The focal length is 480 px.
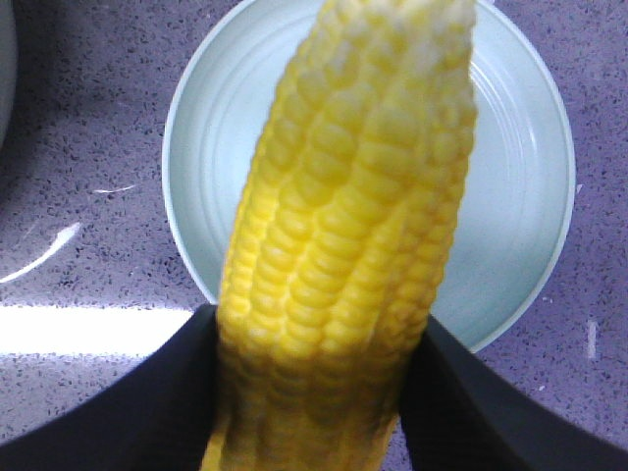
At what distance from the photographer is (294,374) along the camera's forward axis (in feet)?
0.304

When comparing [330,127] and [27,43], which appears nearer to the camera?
[330,127]

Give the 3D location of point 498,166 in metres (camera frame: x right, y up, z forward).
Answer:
(0.095, 0.028, 0.252)

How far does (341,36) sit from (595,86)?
0.839ft

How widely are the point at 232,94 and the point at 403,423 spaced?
0.193 m

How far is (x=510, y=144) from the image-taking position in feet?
0.817

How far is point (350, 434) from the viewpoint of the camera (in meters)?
0.101

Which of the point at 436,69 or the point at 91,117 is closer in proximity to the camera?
the point at 436,69

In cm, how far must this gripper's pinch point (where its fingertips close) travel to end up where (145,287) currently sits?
15.1

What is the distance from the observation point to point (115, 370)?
24.2 centimetres

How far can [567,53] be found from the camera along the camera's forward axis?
27.7cm

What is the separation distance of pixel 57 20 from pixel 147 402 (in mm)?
238

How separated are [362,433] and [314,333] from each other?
28mm

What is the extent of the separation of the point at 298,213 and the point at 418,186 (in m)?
0.021

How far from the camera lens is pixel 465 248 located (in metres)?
0.255

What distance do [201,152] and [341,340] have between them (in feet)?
0.549

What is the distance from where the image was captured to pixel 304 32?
0.244 metres

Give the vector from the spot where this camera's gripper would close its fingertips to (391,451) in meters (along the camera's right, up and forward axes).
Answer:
(0.037, -0.084, 0.122)

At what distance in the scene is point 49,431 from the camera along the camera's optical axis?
0.065 meters

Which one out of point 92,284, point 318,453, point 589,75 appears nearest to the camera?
point 318,453

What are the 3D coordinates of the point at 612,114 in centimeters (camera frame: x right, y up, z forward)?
(16.8, 6.1, 27.8)

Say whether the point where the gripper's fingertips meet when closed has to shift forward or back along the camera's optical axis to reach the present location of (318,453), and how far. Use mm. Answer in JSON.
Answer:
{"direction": "back", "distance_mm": 20}

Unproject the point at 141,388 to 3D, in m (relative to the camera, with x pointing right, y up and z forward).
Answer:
(-0.028, -0.027, 0.079)

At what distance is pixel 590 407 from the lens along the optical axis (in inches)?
10.59

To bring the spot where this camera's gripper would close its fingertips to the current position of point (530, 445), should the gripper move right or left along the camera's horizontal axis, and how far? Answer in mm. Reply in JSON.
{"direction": "right", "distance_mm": 28}

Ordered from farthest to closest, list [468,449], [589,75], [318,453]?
1. [589,75]
2. [318,453]
3. [468,449]

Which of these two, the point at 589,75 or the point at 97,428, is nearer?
the point at 97,428
